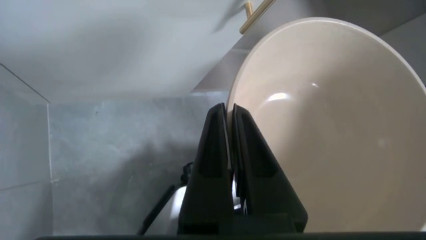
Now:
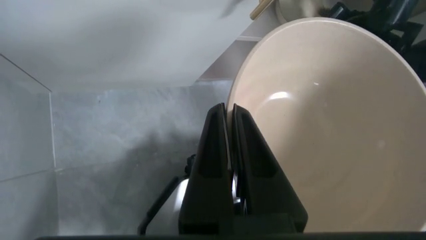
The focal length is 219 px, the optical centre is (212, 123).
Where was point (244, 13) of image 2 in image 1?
[235, 27]
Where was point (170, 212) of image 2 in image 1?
[166, 219]
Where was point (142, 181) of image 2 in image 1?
[138, 191]
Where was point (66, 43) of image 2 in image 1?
[68, 56]
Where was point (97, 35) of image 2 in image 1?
[97, 48]
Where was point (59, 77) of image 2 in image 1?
[59, 88]
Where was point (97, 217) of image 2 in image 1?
[93, 229]
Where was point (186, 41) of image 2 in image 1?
[181, 53]
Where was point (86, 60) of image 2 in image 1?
[86, 72]
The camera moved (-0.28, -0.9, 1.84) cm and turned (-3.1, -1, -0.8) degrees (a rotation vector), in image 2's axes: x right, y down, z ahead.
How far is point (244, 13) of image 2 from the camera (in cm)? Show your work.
Match in image 1: (235, 27)
Lens distortion: small
With the camera's turn undone = (235, 27) rotated by (3.1, 1, 0.8) degrees = (241, 13)
Shift in x = 241 - 244 = -3 px, too small to triangulate
Depth by eye ≈ 32.9 cm
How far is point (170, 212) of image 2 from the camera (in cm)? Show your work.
Match in image 1: (166, 219)
Lens distortion: small
With the camera's turn undone = (166, 219) rotated by (3.1, 1, 0.8) degrees = (170, 204)
Shift in y = 204 - 212 = -8 px, too small to triangulate
Depth by eye ≈ 54.6 cm
